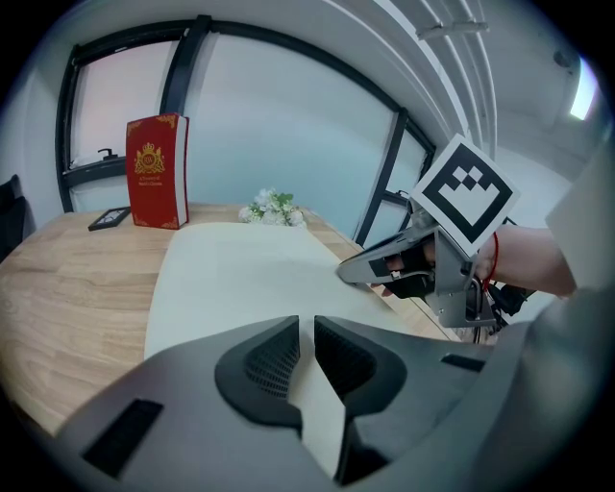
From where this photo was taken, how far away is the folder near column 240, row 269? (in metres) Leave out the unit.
0.158
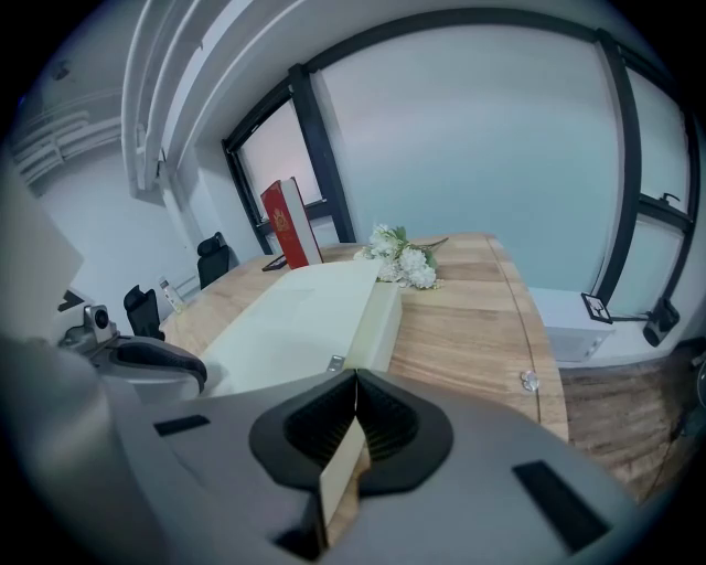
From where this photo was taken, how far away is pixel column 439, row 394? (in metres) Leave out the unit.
0.067
